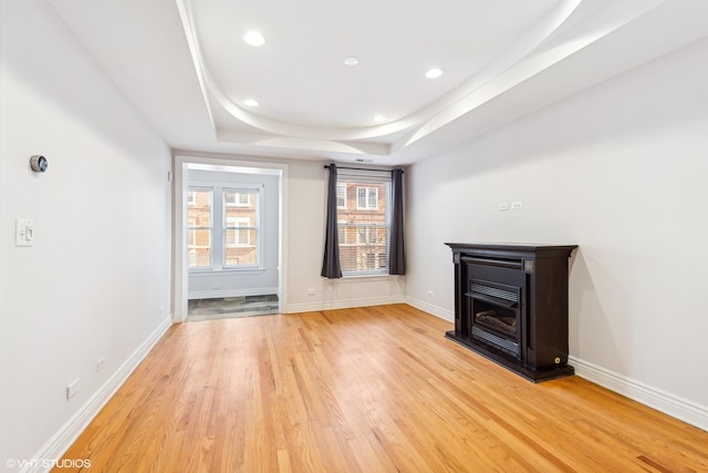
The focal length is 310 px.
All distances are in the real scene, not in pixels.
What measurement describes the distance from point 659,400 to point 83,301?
13.1ft

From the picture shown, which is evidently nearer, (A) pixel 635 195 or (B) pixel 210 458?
(B) pixel 210 458

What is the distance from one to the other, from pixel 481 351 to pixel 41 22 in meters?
4.04

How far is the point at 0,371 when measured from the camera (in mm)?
1353

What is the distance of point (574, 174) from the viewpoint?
280 centimetres

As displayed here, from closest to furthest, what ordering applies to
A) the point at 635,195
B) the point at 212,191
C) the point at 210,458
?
1. the point at 210,458
2. the point at 635,195
3. the point at 212,191

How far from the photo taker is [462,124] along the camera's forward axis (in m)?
3.51

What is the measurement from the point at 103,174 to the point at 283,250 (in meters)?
2.82

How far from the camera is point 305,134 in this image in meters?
4.41

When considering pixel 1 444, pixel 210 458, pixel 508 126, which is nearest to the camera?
pixel 1 444

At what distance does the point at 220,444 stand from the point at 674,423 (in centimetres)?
288

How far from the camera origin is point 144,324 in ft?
10.6

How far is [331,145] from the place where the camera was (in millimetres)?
4555

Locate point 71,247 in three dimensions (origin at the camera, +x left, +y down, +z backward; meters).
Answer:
(1.73, 0.07, -1.92)

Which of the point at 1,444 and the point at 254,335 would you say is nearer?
the point at 1,444

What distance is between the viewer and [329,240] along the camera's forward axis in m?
5.07

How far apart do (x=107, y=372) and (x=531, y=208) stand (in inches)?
158

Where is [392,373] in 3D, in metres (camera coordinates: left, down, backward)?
(-0.34, 1.22, -2.79)

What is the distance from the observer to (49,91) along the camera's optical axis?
1.68 m

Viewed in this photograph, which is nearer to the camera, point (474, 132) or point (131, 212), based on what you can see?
point (131, 212)

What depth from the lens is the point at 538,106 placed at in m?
3.03

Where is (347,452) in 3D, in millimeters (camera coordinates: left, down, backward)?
(35, 1224, -1781)

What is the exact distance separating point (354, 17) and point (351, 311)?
13.1 ft
